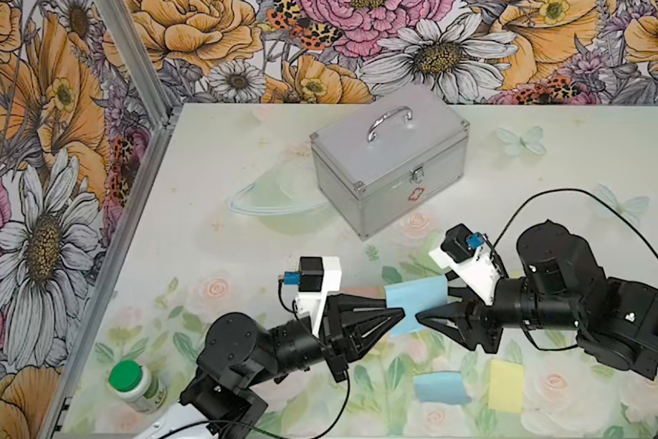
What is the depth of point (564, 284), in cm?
55.3
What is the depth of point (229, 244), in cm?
101.0
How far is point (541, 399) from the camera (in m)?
0.84
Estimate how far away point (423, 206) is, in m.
1.07
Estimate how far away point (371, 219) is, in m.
0.95
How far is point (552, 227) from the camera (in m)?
0.57
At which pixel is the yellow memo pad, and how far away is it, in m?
(507, 391), 0.851 m
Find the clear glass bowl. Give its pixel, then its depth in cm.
(292, 199), 108.0 cm
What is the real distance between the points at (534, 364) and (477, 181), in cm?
37.4
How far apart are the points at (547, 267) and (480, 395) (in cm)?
39.8
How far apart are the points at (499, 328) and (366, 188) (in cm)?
34.8
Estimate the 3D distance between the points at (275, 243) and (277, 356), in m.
0.39
